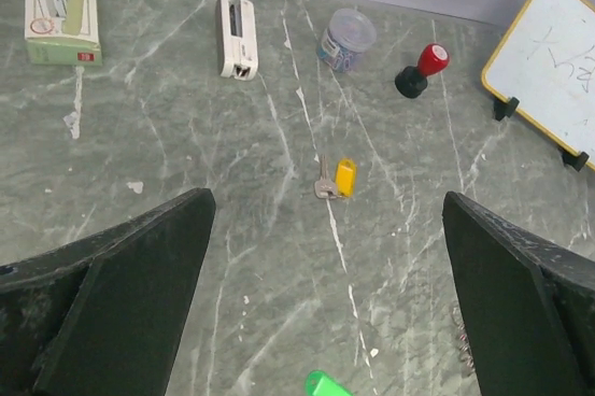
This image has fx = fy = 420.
### Sweeping the yellow key at (345,177) farther from the white stapler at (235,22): fingers go on which side of the yellow key at (345,177), left or right, in the camera view?
left

### Starting your eye at the white stapler in the image and moving it to the yellow key at (345,177), does your gaze move left or right?
right

